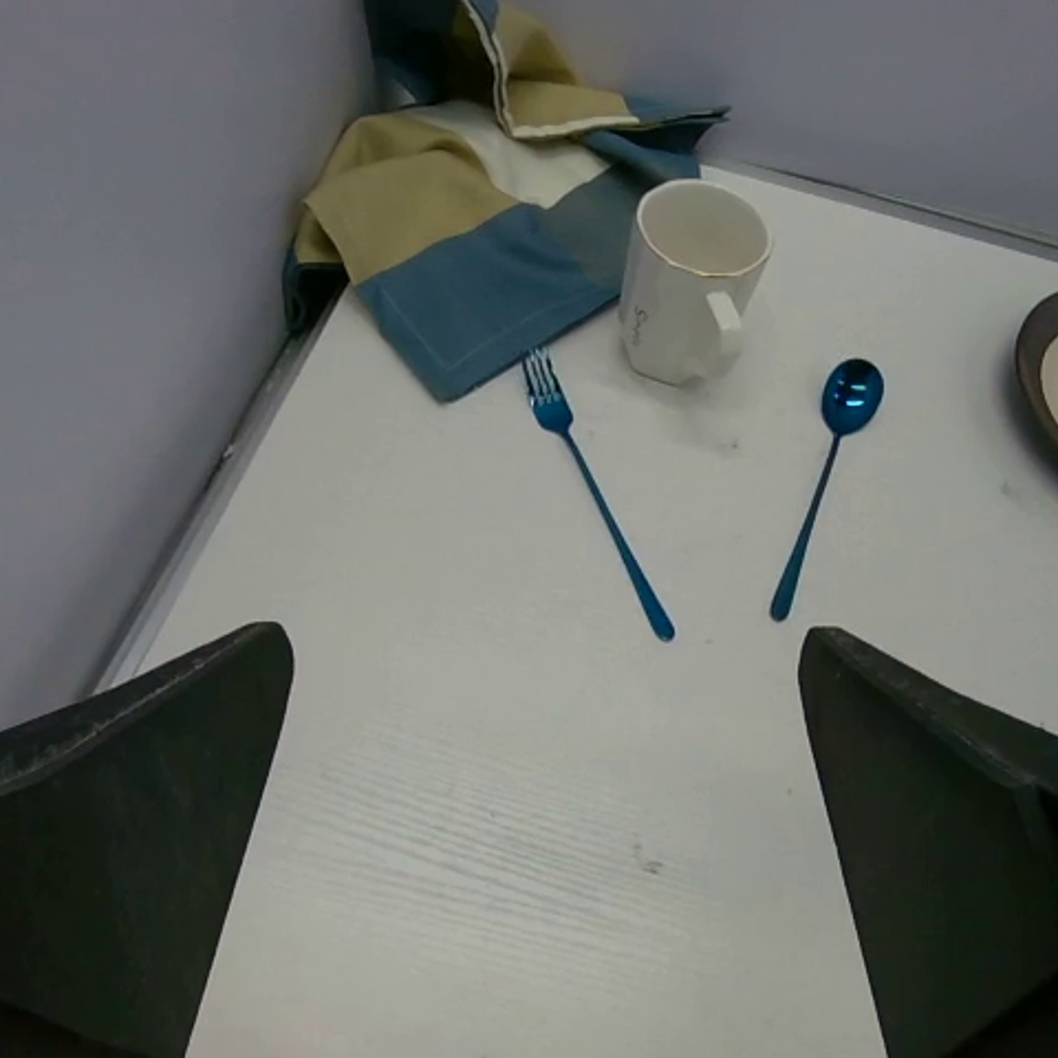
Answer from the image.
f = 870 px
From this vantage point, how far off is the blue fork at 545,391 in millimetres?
562mm
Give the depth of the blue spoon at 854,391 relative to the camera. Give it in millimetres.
576mm
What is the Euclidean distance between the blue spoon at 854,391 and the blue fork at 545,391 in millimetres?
207mm
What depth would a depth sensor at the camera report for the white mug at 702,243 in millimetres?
535mm
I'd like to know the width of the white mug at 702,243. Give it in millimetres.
75mm
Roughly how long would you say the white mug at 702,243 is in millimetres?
124mm
